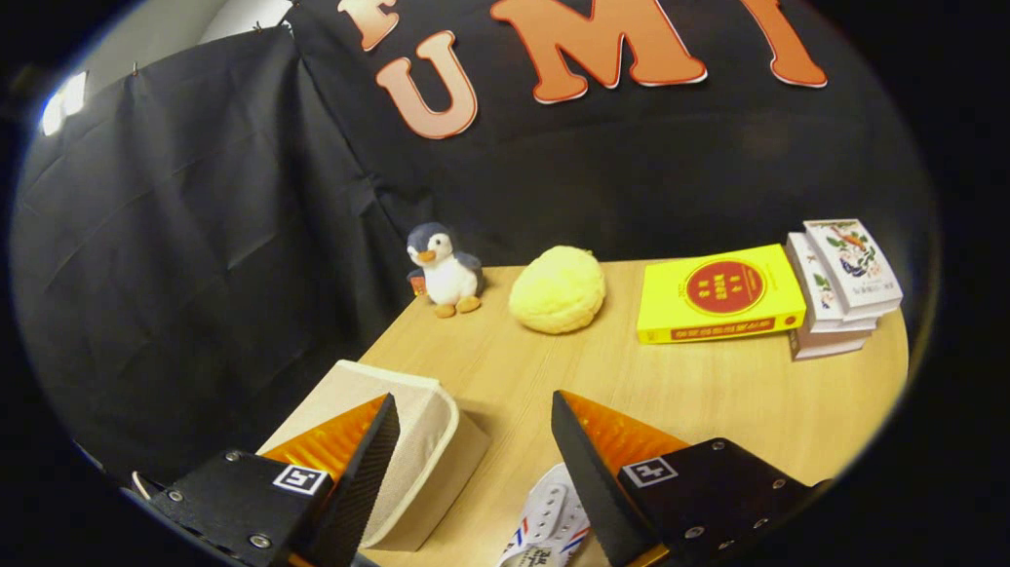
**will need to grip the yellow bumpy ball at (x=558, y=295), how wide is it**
14.9 centimeters

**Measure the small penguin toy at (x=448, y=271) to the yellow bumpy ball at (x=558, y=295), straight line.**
26.5 centimeters

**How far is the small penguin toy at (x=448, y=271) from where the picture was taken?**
68.0 centimeters

